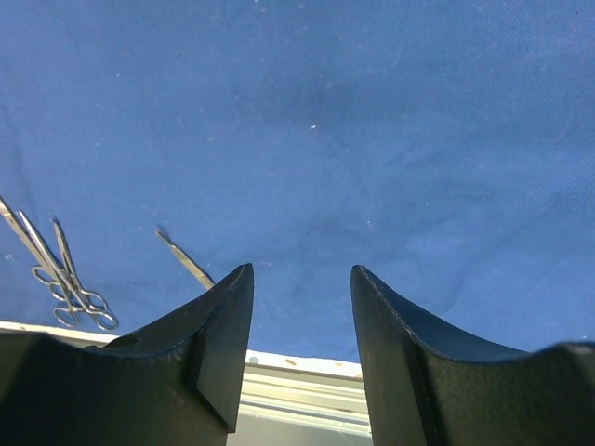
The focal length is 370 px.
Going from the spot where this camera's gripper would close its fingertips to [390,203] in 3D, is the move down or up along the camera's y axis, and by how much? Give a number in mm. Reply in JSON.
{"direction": "up", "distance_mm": 34}

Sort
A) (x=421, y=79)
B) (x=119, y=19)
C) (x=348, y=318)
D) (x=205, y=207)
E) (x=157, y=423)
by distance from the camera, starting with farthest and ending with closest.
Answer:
(x=348, y=318)
(x=205, y=207)
(x=119, y=19)
(x=421, y=79)
(x=157, y=423)

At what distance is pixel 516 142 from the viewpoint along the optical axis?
187mm

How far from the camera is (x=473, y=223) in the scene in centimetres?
22.1

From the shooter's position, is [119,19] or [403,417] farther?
[119,19]

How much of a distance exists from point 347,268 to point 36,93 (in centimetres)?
25.0

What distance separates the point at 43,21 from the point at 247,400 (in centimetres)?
41.3

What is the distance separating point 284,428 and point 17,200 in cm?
39.0

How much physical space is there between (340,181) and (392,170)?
0.106 feet

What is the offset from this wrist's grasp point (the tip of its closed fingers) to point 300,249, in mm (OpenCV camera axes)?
(-2, -3, 118)

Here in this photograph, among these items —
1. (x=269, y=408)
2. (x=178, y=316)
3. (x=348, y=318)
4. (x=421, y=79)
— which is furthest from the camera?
(x=269, y=408)

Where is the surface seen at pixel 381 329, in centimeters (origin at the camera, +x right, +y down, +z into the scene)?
(1.9, 2.5, 9.1)

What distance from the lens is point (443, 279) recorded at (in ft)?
0.838

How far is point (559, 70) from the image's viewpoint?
166 millimetres

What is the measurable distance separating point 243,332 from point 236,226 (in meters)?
0.153

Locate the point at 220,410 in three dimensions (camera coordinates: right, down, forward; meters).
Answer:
(-0.021, 0.046, 0.092)

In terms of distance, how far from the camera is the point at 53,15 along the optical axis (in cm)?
21.3

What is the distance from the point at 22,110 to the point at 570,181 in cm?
35.7

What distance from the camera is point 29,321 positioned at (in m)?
0.458

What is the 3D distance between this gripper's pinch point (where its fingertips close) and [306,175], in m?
0.095

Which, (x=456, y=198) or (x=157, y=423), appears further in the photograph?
(x=456, y=198)

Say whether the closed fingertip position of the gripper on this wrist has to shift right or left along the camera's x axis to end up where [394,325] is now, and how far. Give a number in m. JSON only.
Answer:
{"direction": "right", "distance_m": 0.022}

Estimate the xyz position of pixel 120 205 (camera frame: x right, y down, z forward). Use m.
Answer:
(-0.147, -0.018, 0.289)

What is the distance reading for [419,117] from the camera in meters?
0.194

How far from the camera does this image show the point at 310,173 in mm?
228

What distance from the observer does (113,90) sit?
0.764 feet

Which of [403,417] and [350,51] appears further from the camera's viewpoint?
[350,51]
